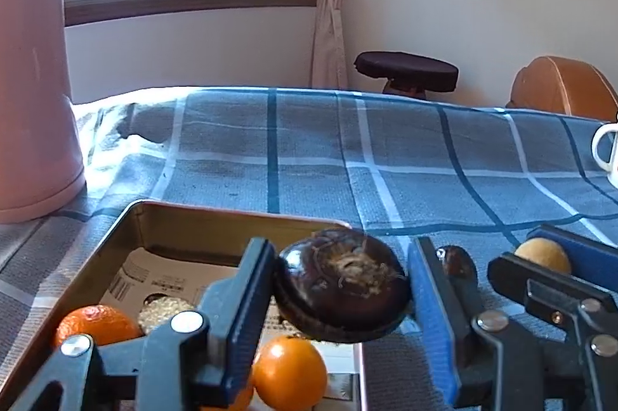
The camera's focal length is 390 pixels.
[request] For this image, determine the depth of the metal tin tray at (224, 214). (in centimetres)
[reply] 23.9 cm
[request] what is distance between the metal tin tray at (224, 214) and the dark purple round fruit at (344, 296)
(in centimetres)
[reply] 15.6 cm
[request] Let's figure out how wide the dark purple round fruit at (344, 296) is. (in centimetres)
[reply] 3.9 cm
[request] camera to the dark purple round fruit at (344, 296) distance pls
(in centimetres)
[reply] 10.3 cm
[request] What distance is the pink electric kettle at (9, 83) from the camera at? (in centimetres)
[reply] 22.7 cm
